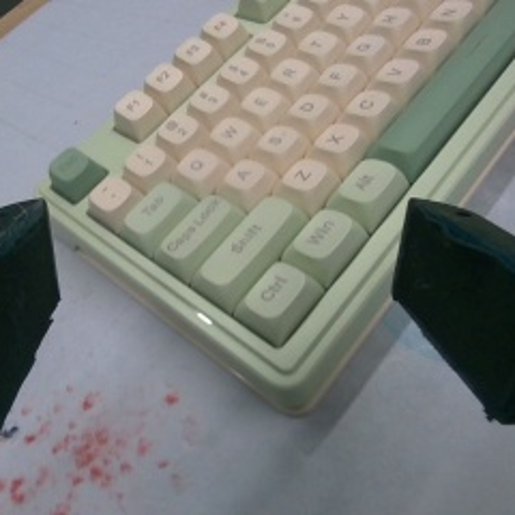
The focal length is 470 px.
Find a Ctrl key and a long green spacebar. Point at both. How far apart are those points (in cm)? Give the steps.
Ctrl key: at (286, 295), depth ~ 13.4 cm
Long green spacebar: at (408, 144), depth ~ 15.1 cm
Gap in the image plane ~ 6.4 cm
Depth gap = 15.1 - 13.4 = 1.7 cm
Straight-line distance = sqrt(gap in the image plane**2 + depth gap**2) = sqrt(6.4**2 + 1.7**2) = 6.6 cm
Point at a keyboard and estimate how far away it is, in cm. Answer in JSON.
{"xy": [333, 108], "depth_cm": 17.2}
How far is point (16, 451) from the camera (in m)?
0.165
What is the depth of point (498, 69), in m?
0.166
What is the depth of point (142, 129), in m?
0.196
